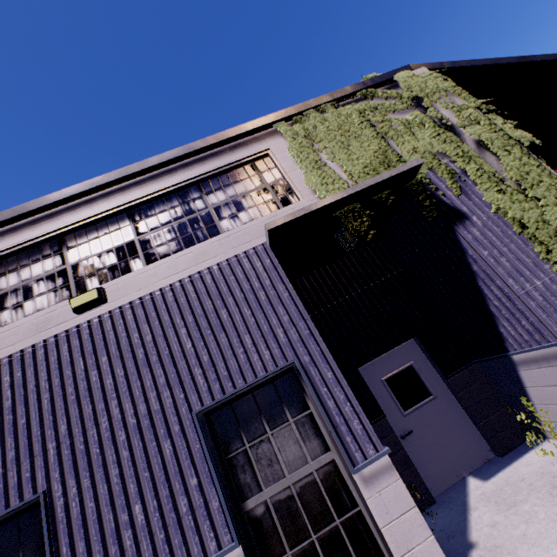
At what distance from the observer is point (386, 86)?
21.1 ft

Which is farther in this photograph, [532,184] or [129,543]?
[532,184]

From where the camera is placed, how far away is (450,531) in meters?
4.05

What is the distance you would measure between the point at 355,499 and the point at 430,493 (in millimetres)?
2528

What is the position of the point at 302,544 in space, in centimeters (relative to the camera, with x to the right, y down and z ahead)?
(28, 313, 328)

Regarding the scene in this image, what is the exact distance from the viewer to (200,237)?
5074mm

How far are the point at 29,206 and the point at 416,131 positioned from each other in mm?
7658

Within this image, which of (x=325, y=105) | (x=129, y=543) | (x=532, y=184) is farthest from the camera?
(x=325, y=105)

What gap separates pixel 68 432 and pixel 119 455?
0.80 metres

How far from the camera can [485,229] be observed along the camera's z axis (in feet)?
15.7

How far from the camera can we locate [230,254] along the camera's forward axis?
4.74 metres

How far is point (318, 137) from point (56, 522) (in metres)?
7.19

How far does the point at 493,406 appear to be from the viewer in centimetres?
546

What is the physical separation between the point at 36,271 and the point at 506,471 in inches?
344

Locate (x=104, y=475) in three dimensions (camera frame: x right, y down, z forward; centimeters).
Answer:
(-219, 247, 349)

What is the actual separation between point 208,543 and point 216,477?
643mm

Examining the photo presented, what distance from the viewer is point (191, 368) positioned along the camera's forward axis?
399 centimetres

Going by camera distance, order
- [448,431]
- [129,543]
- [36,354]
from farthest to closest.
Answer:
[448,431], [36,354], [129,543]

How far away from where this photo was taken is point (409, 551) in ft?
10.2

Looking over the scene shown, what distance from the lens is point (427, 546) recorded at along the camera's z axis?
10.2 ft

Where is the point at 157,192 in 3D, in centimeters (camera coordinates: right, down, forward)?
(-236, -166, 540)

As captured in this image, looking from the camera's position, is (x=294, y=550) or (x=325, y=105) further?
(x=325, y=105)

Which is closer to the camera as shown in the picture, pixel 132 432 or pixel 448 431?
pixel 132 432
